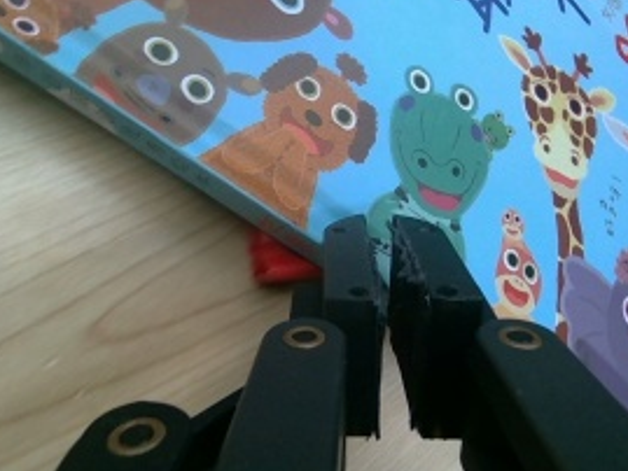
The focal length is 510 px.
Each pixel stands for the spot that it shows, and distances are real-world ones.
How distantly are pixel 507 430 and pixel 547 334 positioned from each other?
0.056 feet

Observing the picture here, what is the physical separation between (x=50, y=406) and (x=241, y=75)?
7.4cm

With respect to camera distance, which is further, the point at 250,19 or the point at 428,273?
the point at 250,19

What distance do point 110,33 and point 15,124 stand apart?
0.027 metres

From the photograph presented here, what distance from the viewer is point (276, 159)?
102mm

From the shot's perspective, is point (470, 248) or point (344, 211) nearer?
point (344, 211)

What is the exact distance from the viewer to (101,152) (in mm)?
110

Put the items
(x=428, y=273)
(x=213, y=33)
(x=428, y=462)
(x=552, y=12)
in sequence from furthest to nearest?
(x=552, y=12), (x=428, y=462), (x=213, y=33), (x=428, y=273)

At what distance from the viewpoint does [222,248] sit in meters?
0.117

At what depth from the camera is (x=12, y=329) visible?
95 mm

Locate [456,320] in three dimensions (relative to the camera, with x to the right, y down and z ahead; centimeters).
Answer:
(2.2, 1.3, 7.5)

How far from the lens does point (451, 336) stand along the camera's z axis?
0.250ft

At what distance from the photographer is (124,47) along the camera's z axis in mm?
102

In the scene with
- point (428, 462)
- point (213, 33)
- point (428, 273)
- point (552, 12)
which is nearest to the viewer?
point (428, 273)

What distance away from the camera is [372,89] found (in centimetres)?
12.4

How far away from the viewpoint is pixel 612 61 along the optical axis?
0.186 m

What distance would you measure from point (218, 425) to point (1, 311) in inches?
2.12

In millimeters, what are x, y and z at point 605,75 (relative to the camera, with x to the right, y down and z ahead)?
(107, -58, 182)

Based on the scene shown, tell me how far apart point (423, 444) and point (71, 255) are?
9.6cm

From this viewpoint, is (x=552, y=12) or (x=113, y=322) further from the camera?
(x=552, y=12)

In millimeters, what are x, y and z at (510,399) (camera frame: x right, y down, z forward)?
(24, 20, 60)

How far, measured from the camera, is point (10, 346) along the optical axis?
0.095 m

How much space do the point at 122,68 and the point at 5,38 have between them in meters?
0.021
